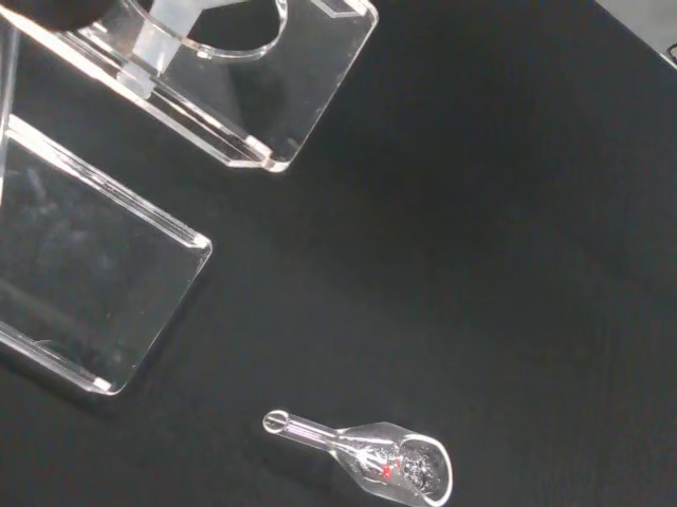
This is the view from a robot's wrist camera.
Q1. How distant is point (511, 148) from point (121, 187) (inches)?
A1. 12.5 inches

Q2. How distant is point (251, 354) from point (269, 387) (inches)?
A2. 0.8 inches

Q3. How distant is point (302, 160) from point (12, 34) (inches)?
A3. 8.6 inches

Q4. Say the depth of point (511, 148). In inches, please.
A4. 20.7 inches

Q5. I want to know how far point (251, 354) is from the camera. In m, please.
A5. 0.339 meters

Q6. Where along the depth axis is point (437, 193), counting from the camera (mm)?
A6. 461 millimeters

